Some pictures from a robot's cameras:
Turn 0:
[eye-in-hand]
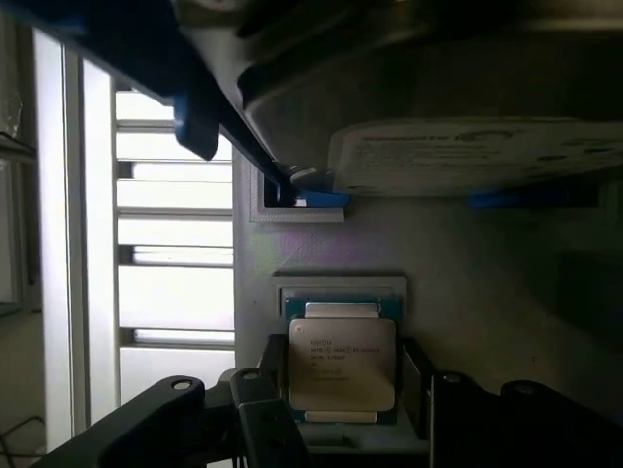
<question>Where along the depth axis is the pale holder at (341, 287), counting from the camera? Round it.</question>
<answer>16 centimetres</answer>
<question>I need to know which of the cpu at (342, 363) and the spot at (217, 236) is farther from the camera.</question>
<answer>the spot at (217, 236)</answer>
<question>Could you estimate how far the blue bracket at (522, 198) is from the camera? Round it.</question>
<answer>15 centimetres</answer>
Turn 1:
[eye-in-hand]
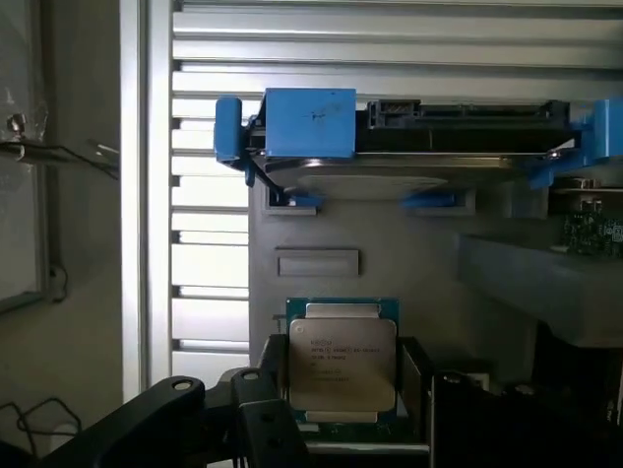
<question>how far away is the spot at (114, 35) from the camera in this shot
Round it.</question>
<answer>106 centimetres</answer>
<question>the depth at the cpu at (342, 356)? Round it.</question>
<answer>14 centimetres</answer>
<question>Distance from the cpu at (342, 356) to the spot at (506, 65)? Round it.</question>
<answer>24 centimetres</answer>
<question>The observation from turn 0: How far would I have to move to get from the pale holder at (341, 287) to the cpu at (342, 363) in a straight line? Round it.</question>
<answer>4 centimetres</answer>
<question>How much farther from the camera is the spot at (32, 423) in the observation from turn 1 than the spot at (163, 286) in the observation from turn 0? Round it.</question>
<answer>97 centimetres</answer>
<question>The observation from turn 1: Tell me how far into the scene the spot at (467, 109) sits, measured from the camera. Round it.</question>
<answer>12 centimetres</answer>
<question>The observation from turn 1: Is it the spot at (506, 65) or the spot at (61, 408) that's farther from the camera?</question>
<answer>the spot at (61, 408)</answer>
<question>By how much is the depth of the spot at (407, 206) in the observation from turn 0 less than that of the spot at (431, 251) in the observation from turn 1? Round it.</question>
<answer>10 centimetres</answer>
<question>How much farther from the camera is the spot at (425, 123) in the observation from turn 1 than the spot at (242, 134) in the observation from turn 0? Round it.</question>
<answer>5 centimetres</answer>
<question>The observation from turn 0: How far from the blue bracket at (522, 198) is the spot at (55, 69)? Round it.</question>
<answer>21 centimetres</answer>
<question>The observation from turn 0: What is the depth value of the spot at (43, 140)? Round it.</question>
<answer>18 centimetres</answer>
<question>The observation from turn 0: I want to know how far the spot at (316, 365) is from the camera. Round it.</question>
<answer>14 centimetres</answer>
